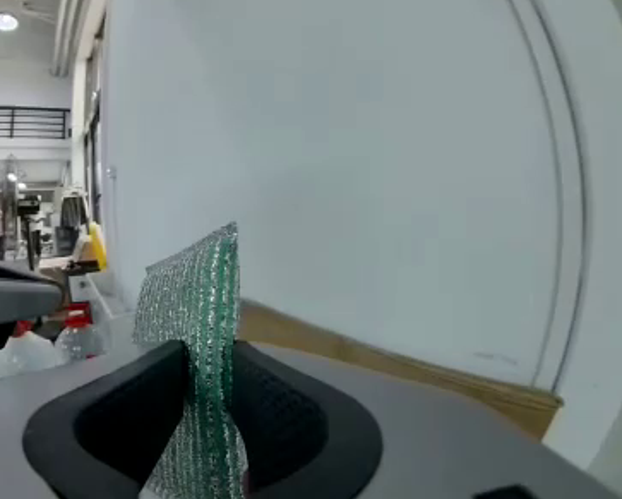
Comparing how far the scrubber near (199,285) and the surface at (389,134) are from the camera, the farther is the surface at (389,134).
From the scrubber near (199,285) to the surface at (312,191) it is 382 millimeters.
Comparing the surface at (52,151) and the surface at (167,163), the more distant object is the surface at (52,151).
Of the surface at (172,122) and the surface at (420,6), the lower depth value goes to the surface at (420,6).
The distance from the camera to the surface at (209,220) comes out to 661 millimeters.
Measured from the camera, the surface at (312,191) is 466 millimeters away.
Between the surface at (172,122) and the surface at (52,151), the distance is 5129 millimeters.
